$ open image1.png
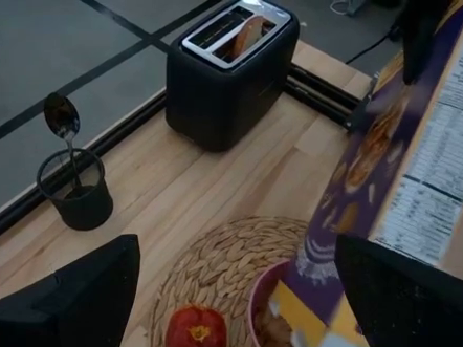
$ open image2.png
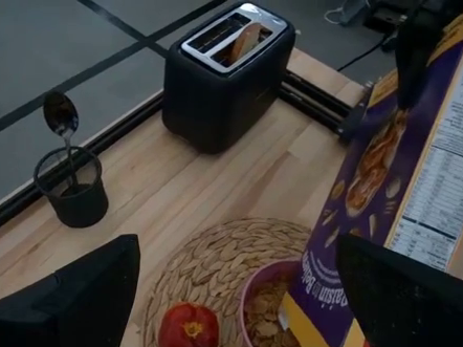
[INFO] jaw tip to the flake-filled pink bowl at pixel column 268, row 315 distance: 0.365 metres
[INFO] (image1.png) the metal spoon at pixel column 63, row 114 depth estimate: 0.444 metres
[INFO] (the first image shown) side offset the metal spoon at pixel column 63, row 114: 0.208 metres left
